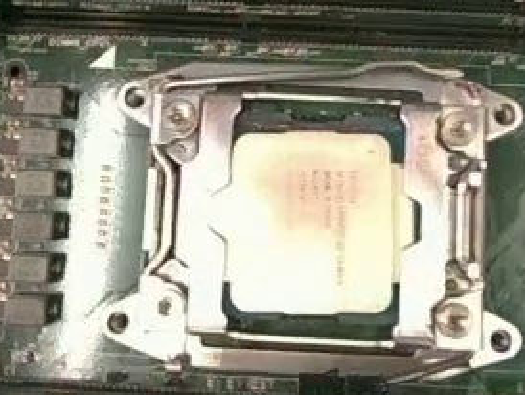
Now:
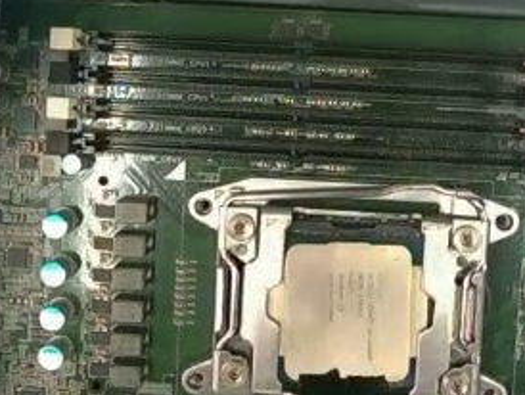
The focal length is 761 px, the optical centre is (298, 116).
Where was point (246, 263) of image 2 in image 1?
[183, 163]
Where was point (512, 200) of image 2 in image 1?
[512, 89]
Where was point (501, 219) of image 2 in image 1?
[500, 112]
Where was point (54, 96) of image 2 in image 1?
out of view
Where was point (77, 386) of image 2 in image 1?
out of view
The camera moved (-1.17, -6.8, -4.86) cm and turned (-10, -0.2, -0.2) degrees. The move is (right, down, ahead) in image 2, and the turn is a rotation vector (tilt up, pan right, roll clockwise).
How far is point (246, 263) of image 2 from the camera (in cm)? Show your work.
In image 1: (183, 163)
Lens distortion: small
Without the rotation = (183, 163) rotated by (10, 0.2, 0.2) degrees = (185, 29)
Disparity in y = 29 - 263 = -234 px
Pixels from centre = 29 - 116 = -87 px
Depth = (focal length * move down - pixels from centre * move ahead) / disparity = (761 * (-6.8) - (-87) * (-4.86)) / (-234) = (-5174.8 - 422.82) / (-234) = -5597.62 / (-234) = 23.9 cm
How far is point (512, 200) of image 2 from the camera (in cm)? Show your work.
In image 1: (512, 89)
Lens distortion: small
Without the rotation = (512, 89) rotated by (10, 0.2, 0.2) degrees = (520, -46)
Disparity in y = -46 - 200 = -246 px
Pixels from centre = -46 - 116 = -162 px
Depth = (focal length * move down - pixels from centre * move ahead) / disparity = (761 * (-6.8) - (-162) * (-4.86)) / (-246) = (-5174.8 - 787.32) / (-246) = -5962.12 / (-246) = 24.2 cm
